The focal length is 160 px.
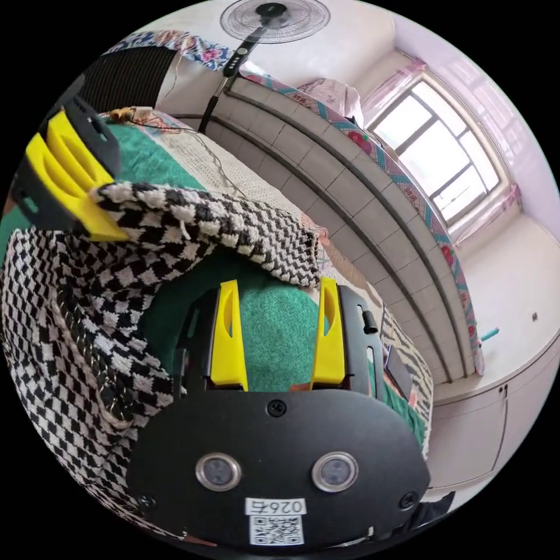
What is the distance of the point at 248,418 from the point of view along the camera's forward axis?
0.136 feet

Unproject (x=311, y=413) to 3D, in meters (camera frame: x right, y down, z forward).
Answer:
(0.010, 0.042, 0.042)

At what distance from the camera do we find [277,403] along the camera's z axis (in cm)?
4.7

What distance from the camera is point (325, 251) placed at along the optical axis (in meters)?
0.446

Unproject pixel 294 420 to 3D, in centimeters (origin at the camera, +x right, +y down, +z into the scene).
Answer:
(0.4, 4.3, 4.1)

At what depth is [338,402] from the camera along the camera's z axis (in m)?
0.045

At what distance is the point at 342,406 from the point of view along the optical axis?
1.71 inches

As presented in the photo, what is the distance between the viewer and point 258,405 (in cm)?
4.5

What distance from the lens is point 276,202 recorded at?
483 mm

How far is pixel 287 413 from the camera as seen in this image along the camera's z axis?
43mm

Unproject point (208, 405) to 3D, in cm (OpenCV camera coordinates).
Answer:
(-2.5, 4.2, 4.4)

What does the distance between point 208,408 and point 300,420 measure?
3.1cm

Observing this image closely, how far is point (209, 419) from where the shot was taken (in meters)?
0.040

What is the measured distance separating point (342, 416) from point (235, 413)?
0.035 meters
